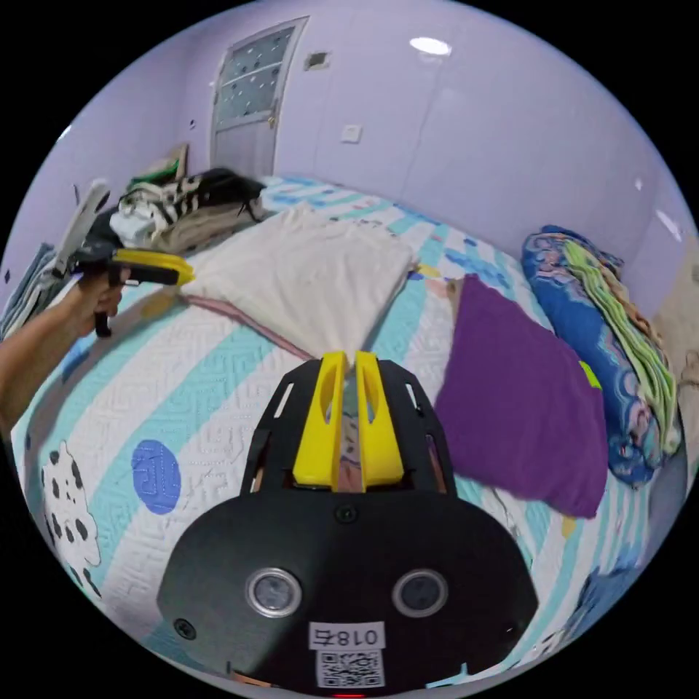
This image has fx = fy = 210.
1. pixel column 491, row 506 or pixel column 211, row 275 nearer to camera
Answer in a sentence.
For pixel column 491, row 506 versus pixel column 211, row 275, closer to the camera is pixel column 491, row 506.
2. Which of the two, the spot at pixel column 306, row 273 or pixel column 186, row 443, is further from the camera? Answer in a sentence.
Out of the spot at pixel column 306, row 273 and pixel column 186, row 443, the one further from the camera is the spot at pixel column 306, row 273.
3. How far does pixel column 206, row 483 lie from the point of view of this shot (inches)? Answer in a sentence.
Looking through the camera, pixel column 206, row 483 is about 4.9in away.
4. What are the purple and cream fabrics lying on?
A bed with a striped, quilted cover
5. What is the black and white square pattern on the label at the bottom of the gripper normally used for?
It is a QR code, which is scanned by a camera to read stored information such as an ID.
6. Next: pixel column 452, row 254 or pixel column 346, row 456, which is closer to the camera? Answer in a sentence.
Of pixel column 452, row 254 and pixel column 346, row 456, the shallower in depth is pixel column 346, row 456.
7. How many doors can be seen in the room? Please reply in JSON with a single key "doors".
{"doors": 1}
